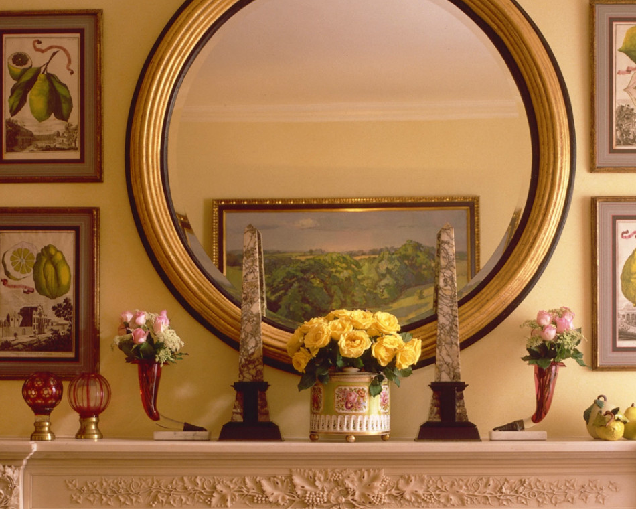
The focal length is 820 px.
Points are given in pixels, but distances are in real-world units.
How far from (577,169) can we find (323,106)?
0.90 meters

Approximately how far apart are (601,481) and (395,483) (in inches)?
24.8

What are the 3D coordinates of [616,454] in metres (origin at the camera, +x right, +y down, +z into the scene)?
(0.91, 0.61, 2.46)

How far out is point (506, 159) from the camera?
2.77 m

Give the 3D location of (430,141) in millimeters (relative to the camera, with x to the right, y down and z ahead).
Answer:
(386, -386, 2790)

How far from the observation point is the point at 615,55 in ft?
9.10

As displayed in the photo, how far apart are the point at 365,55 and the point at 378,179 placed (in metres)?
0.43

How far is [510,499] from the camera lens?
249 cm

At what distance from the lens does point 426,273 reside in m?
2.75

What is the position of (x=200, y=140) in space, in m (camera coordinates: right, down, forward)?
(-0.40, -0.39, 2.82)

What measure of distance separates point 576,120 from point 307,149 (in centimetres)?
93

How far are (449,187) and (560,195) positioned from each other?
1.21 feet

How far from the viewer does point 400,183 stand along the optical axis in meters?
2.78

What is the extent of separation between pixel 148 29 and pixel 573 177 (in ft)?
5.10

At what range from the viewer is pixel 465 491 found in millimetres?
2490

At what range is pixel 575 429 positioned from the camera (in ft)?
8.97

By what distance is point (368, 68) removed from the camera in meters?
2.82

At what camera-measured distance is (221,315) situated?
2756mm
